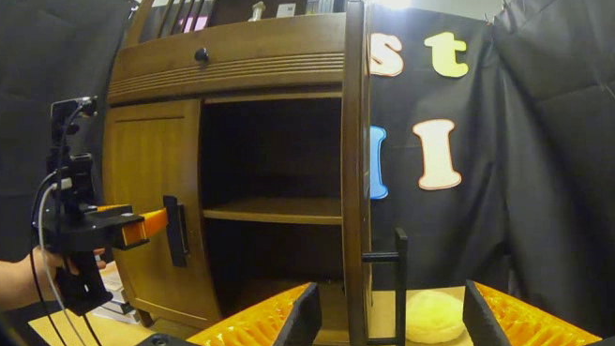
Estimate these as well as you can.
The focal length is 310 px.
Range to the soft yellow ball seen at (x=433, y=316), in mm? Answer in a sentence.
The estimated depth of the soft yellow ball seen at (x=433, y=316) from the camera is 554 millimetres.

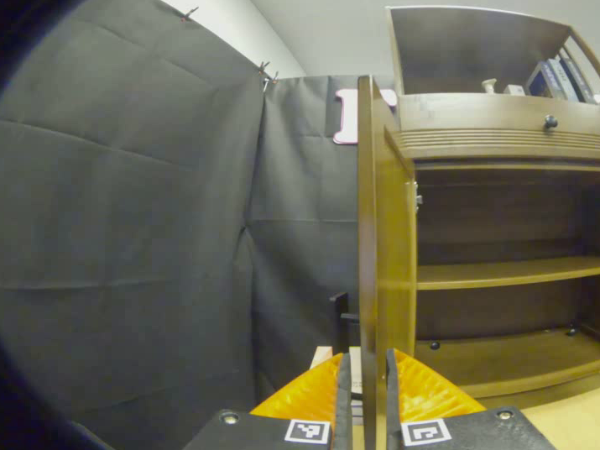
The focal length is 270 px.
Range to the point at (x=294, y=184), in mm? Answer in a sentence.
The estimated depth of the point at (x=294, y=184) from the camera is 1098 millimetres.

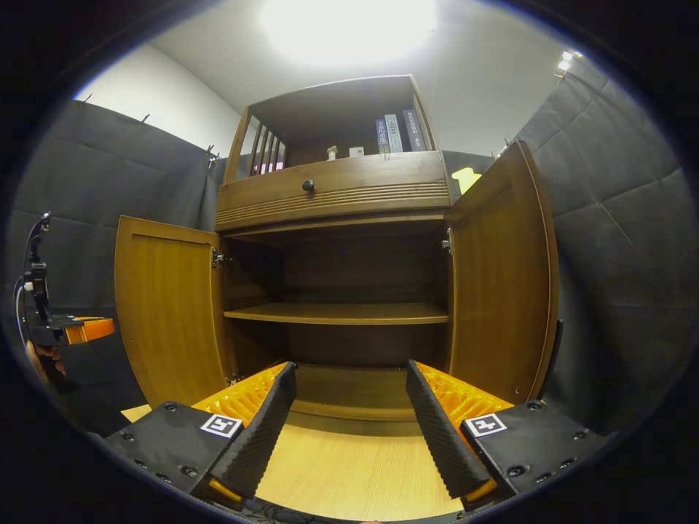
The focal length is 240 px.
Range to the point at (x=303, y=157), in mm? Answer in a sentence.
The estimated depth of the point at (x=303, y=157) from the camera is 912 millimetres.

